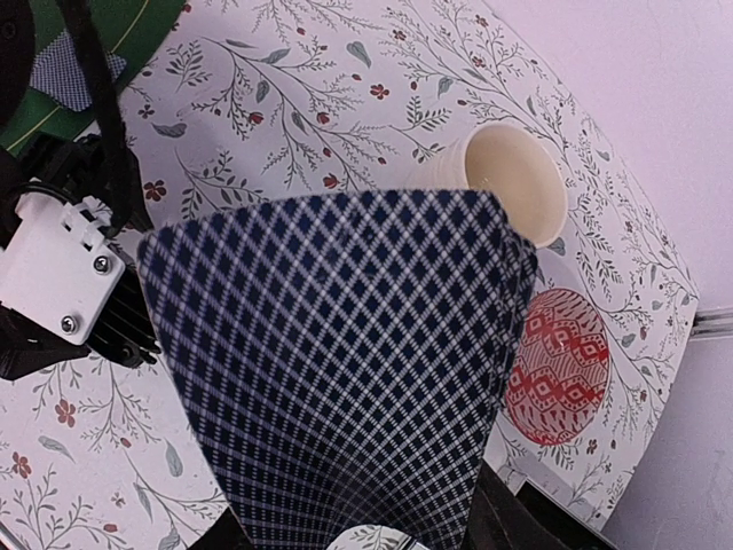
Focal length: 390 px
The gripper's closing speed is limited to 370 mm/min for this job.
(1) How far into the scene is the point at <544, 478>, counting from the camera, in mm? No need to be exact.
Solution: Approximately 300 millimeters.
(2) The point at <203, 526> farther than the point at <384, 352> by, in mm? No need to be exact.
Solution: Approximately 152 millimeters.
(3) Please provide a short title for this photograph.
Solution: Gripper Above a Decorated Table
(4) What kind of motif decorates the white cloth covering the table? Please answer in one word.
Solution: Floral
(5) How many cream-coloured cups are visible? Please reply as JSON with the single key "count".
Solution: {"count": 1}
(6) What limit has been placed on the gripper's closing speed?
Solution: The gripper's closing speed is limited to 370 mm/min.
(7) What's the depth to the cream mug @ <510, 172>, in mm? No need to be exact.
Solution: Approximately 269 millimeters.
(8) At what distance from the camera does the red-patterned dish @ <558, 367> appear, in mm? No need to be exact.
Solution: Approximately 301 millimeters.
